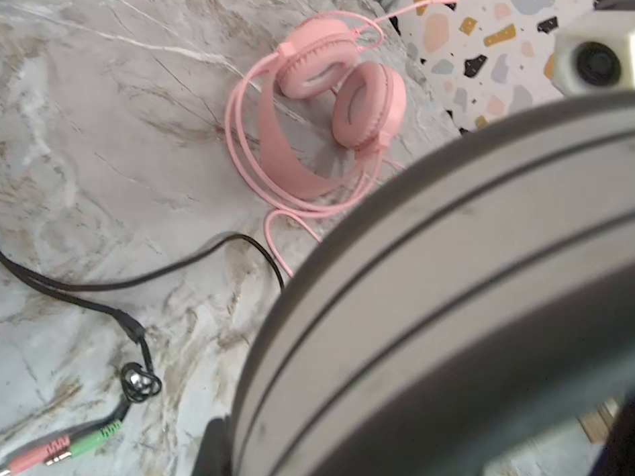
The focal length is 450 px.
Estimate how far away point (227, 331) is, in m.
0.38
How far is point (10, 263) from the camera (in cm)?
32.1
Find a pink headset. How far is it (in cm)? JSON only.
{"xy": [311, 65], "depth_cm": 50.0}
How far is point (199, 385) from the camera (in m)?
0.35
